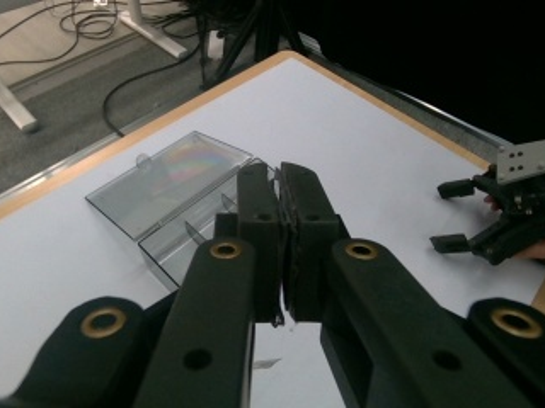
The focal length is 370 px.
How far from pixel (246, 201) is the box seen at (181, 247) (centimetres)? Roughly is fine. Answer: 34 cm.
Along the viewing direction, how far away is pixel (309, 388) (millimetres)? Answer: 355 mm.
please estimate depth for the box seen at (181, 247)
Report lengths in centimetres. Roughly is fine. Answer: 42 cm.
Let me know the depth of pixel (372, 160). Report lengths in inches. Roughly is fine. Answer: 22 in.
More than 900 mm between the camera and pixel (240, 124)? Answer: No.
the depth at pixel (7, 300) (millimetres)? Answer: 366 mm.
